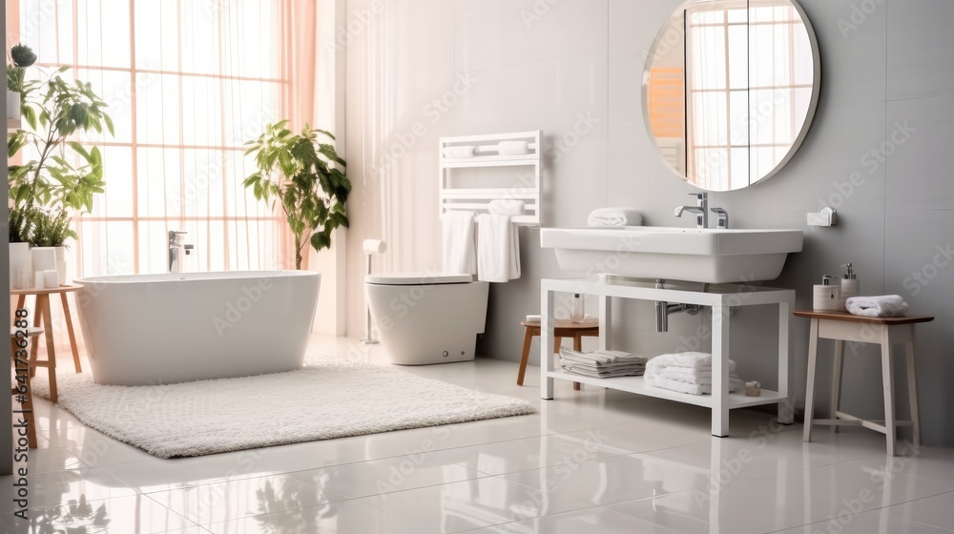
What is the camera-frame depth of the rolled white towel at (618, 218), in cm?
502.0
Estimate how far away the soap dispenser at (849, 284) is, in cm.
390.6
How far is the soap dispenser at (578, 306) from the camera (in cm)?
518.8
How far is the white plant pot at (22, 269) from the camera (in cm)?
473.0
